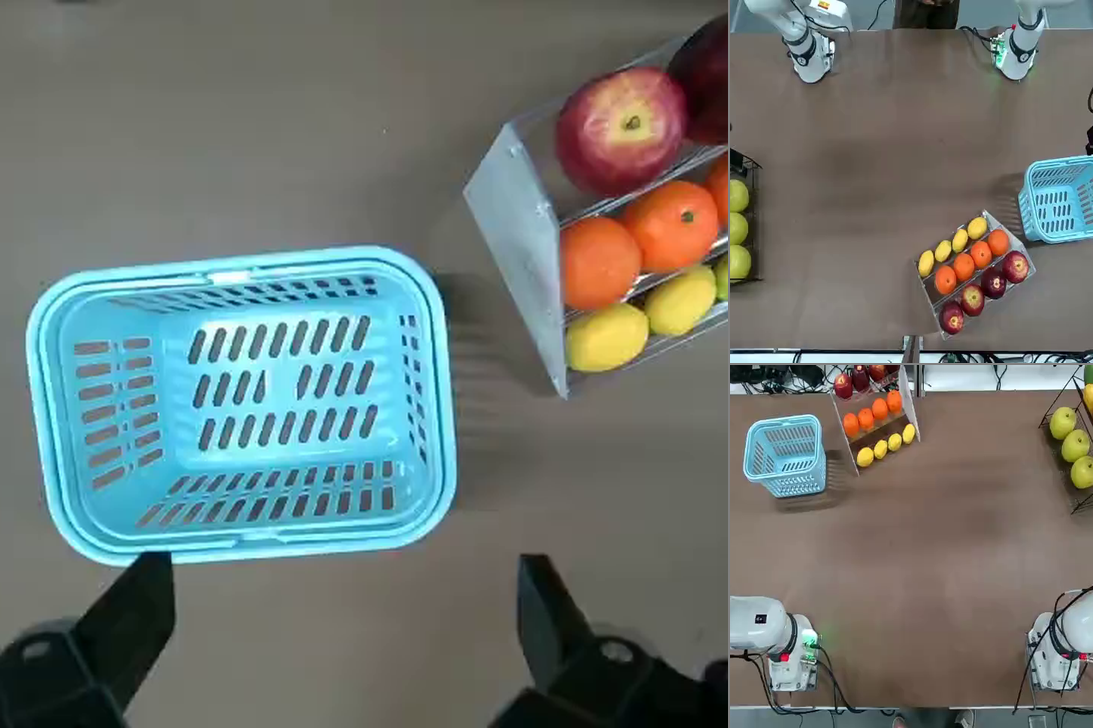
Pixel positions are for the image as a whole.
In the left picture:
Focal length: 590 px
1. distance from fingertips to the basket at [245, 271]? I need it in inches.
The basket at [245, 271] is 13.0 in away.
